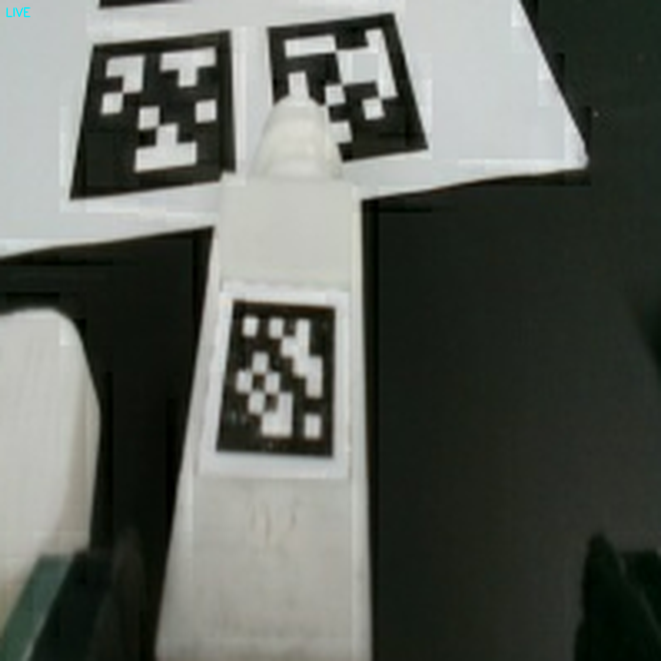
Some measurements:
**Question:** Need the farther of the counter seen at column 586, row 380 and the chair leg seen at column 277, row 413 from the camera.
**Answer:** The counter

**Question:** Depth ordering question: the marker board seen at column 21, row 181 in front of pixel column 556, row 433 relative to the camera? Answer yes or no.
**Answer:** No

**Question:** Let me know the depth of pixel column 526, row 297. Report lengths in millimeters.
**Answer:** 143 millimeters

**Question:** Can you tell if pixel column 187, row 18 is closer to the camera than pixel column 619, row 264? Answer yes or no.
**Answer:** No

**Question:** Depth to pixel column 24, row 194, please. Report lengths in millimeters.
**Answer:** 154 millimeters

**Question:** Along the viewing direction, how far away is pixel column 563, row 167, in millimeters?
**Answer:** 165 millimeters

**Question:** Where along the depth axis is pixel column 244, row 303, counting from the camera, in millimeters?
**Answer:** 101 millimeters

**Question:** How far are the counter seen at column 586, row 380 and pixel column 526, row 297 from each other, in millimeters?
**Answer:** 19 millimeters

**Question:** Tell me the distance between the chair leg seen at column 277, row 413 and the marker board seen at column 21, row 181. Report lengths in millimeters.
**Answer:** 111 millimeters

